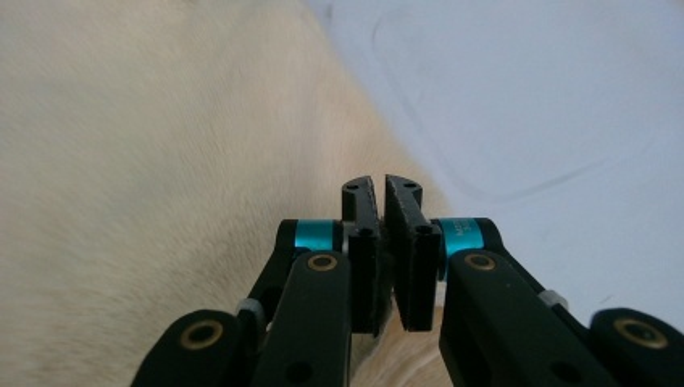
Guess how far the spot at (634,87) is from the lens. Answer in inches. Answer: Roughly 8.7 inches.
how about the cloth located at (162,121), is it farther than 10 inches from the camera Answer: No.
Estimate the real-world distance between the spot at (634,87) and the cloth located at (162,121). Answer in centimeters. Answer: Roughly 28.3 centimeters.
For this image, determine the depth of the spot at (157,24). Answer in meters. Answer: Roughly 0.226 meters.
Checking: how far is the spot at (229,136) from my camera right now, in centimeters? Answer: Roughly 17.7 centimeters.
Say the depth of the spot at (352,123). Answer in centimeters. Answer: Roughly 19.8 centimeters.
